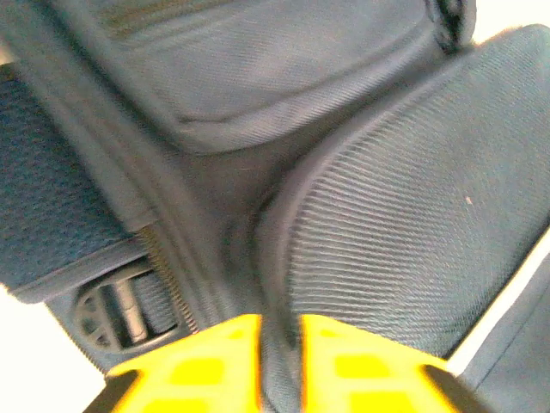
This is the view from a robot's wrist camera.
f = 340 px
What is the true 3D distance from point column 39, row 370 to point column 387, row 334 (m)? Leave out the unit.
0.141

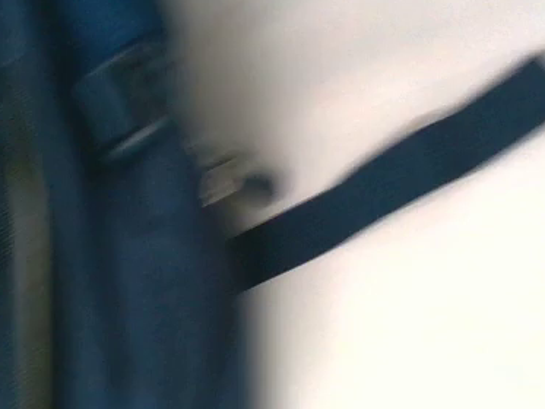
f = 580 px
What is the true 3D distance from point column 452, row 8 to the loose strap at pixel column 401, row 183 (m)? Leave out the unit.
0.070

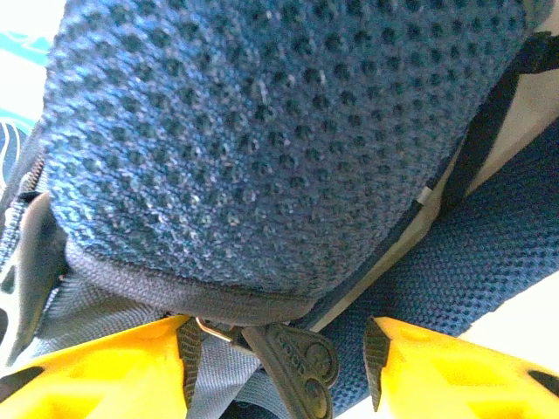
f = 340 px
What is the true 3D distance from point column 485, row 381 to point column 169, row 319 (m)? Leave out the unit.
0.070

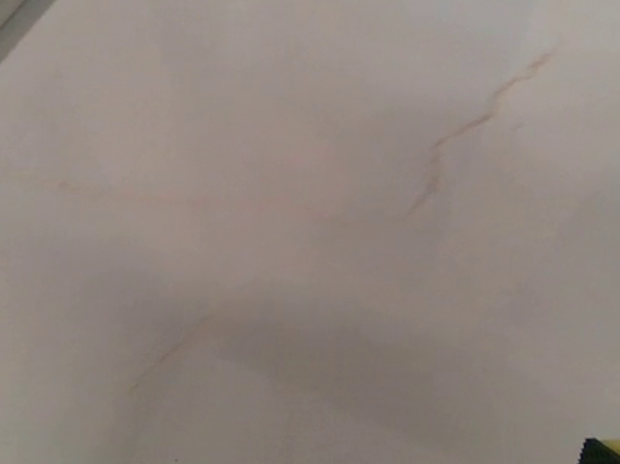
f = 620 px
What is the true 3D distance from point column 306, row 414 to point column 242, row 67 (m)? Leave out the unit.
0.138

